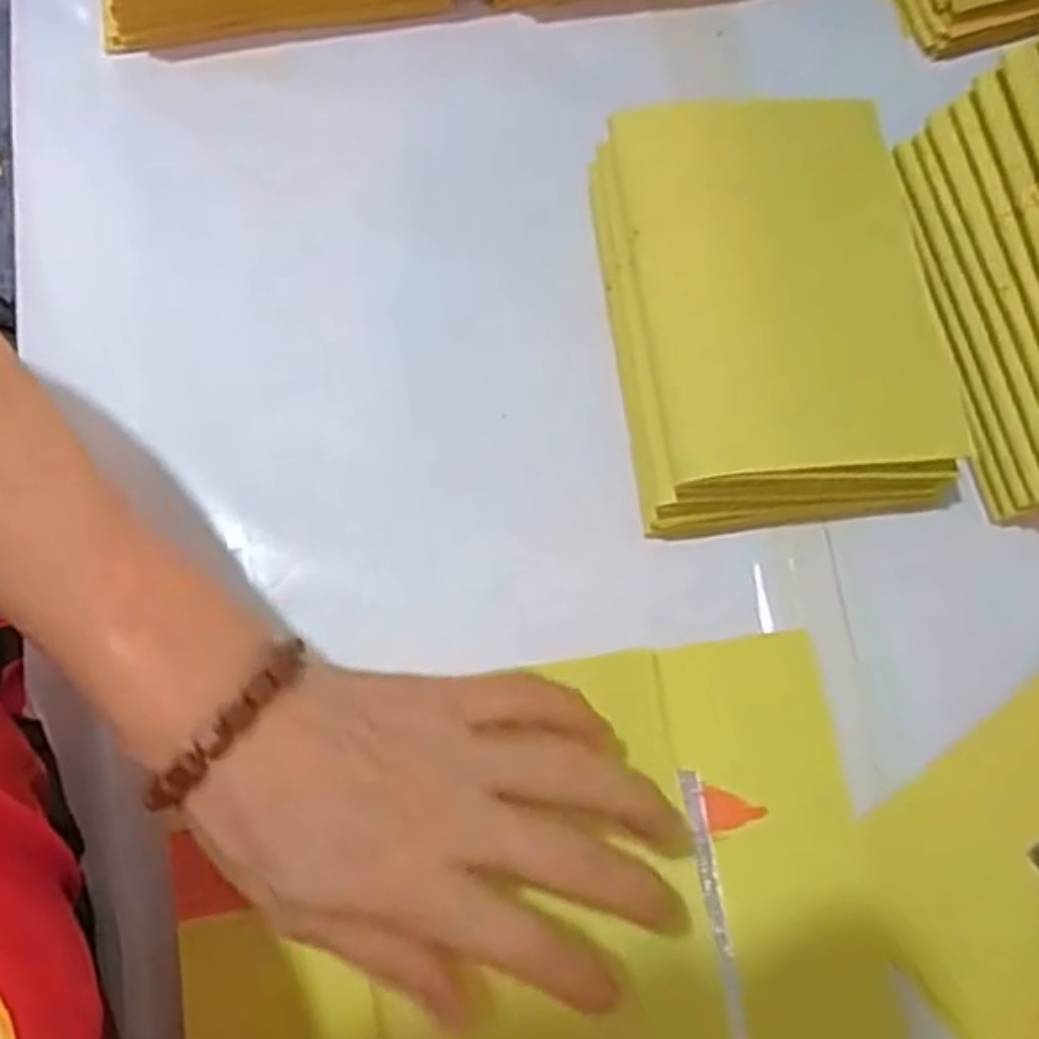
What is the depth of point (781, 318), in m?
0.391
